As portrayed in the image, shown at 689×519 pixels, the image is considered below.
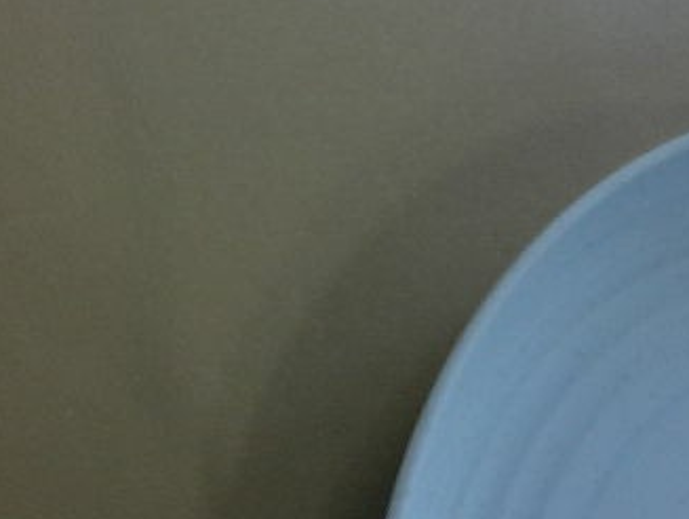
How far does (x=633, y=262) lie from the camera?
19.3cm

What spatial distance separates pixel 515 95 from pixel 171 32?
0.072 meters

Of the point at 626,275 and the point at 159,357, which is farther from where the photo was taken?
the point at 626,275

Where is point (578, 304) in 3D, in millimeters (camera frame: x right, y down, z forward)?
(44, 8, 188)

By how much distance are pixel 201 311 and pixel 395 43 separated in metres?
0.068

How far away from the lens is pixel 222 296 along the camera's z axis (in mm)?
178

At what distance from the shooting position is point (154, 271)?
0.575ft

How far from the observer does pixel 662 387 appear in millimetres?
198

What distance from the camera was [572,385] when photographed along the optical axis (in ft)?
0.623

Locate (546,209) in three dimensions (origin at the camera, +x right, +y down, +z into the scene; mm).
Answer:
(41, -10, 203)

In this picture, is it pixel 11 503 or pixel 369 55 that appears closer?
pixel 11 503

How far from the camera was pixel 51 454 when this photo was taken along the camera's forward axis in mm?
164

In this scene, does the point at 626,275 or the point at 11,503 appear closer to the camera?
the point at 11,503

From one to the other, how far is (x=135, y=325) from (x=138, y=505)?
31 millimetres

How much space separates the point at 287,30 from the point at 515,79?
0.163 ft

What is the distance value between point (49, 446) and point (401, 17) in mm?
108

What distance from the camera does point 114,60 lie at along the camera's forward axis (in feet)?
0.590

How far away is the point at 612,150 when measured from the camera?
0.690 ft

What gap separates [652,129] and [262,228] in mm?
91

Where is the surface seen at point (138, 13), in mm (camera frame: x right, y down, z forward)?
(-39, -47, 183)

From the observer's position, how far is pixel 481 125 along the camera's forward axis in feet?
0.662
